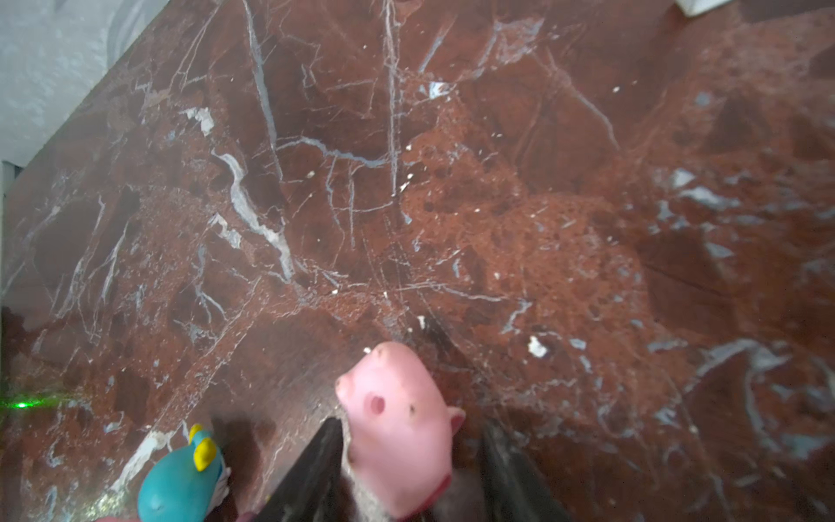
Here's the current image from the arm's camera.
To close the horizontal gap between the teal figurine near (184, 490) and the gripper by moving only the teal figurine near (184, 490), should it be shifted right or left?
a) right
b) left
a) right

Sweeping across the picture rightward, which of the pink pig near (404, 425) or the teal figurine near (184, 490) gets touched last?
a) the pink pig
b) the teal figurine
a) the pink pig

